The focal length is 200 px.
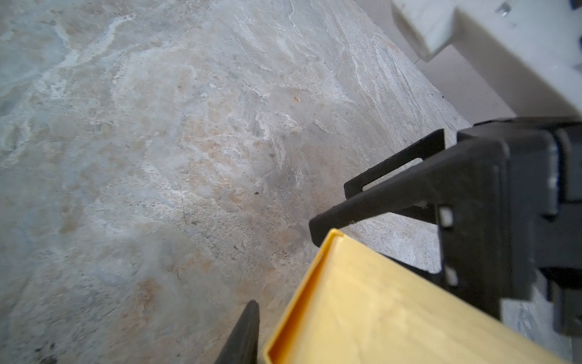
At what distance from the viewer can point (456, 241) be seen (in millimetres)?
72

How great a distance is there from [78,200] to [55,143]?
0.044 m

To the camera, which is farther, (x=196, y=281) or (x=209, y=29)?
(x=209, y=29)

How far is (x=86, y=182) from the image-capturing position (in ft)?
0.434

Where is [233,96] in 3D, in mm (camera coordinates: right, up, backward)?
(-49, 92, -207)

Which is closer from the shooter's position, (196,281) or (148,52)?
(196,281)

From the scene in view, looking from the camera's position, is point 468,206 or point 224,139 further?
point 224,139

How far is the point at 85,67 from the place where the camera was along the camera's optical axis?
16.4 centimetres

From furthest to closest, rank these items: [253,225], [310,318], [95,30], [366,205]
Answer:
[95,30] > [253,225] > [366,205] > [310,318]

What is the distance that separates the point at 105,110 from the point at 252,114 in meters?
0.117

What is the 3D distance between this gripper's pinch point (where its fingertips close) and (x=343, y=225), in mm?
50

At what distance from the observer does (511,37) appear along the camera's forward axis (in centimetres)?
7.5

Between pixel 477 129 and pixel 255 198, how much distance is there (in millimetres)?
137

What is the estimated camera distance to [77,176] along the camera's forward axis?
132mm

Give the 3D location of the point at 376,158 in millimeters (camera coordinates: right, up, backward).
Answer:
(118, 40, -250)

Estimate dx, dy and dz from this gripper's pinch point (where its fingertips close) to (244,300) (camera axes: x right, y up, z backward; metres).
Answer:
(-0.024, -0.016, -0.042)

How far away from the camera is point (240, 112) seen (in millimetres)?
201

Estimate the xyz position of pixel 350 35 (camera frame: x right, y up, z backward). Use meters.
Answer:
(0.125, 0.266, -0.366)

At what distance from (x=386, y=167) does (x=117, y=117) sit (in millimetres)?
210

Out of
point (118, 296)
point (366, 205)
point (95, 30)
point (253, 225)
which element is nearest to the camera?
point (366, 205)

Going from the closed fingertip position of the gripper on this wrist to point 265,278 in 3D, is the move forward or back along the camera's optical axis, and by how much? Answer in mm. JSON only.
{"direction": "forward", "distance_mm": 53}

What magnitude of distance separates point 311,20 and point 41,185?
38.8 cm

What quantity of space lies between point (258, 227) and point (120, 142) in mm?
117

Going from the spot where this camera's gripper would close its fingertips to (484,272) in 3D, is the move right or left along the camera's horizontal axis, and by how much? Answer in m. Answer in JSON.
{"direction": "right", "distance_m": 0.067}

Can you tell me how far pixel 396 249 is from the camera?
201mm

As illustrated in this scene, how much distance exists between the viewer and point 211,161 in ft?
0.555

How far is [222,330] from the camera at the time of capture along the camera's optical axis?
12.6 centimetres
